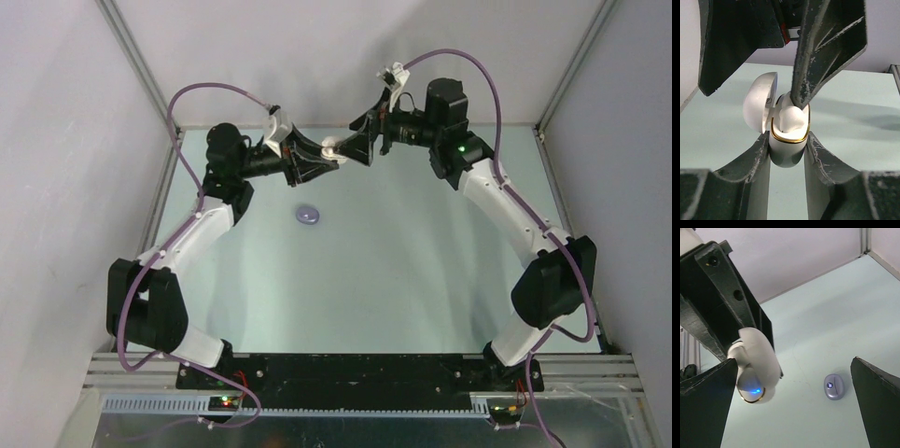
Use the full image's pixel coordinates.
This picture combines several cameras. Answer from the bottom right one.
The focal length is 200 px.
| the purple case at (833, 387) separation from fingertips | 14 inches |
